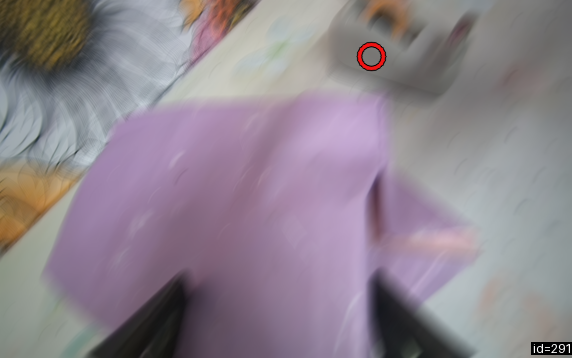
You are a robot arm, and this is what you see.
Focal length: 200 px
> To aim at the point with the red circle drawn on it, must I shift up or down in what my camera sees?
Needs to go up.
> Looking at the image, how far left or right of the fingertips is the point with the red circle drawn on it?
Estimate: 91 millimetres right.
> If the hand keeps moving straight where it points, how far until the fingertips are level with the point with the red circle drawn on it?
155 millimetres or so.
